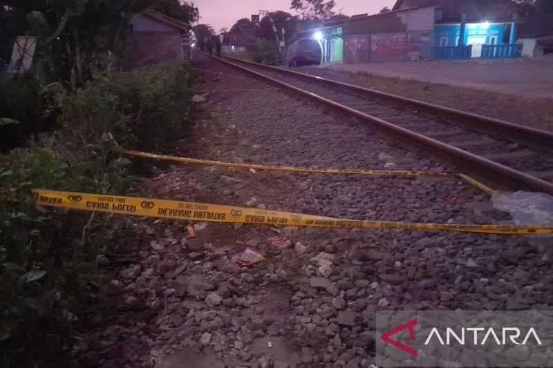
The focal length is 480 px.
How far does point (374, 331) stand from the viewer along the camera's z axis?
2604 millimetres

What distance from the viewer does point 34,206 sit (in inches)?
110

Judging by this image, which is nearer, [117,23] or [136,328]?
[136,328]

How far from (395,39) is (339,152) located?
3512 cm

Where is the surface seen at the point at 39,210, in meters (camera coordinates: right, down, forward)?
(-1.40, 0.16, 2.81)

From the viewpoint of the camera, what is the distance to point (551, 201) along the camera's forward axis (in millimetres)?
4055

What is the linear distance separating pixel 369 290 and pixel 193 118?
8083mm

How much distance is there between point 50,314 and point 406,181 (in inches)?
148

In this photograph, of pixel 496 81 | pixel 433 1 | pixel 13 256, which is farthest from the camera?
pixel 433 1

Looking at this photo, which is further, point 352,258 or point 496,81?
point 496,81

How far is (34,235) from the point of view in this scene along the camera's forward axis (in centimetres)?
272

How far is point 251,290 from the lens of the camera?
3.13m

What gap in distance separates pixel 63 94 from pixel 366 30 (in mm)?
37299

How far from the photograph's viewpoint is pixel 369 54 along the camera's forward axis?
127 ft

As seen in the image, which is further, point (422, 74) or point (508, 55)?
point (508, 55)

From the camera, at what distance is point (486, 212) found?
412 centimetres

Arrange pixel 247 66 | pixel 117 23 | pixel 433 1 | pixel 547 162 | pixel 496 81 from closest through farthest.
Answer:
pixel 547 162
pixel 117 23
pixel 496 81
pixel 247 66
pixel 433 1

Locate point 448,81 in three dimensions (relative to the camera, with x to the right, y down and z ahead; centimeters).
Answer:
(616, -369, 1709)

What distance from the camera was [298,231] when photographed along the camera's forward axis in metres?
3.93

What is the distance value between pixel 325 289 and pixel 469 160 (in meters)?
3.07

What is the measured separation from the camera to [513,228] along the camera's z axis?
10.8ft

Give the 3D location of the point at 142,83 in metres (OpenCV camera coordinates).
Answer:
(-1.88, -1.42, 6.70)

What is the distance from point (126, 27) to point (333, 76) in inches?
447
